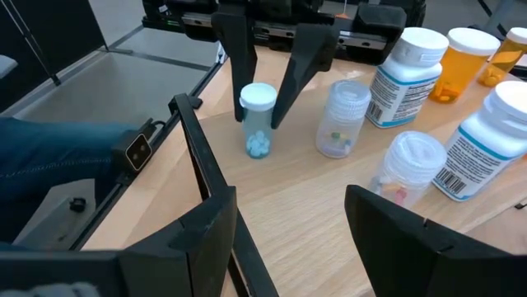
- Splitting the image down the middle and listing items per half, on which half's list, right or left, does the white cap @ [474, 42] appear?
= right
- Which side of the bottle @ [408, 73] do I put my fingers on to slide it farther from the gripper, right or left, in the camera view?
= left
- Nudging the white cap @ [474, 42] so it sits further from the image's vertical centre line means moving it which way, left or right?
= right
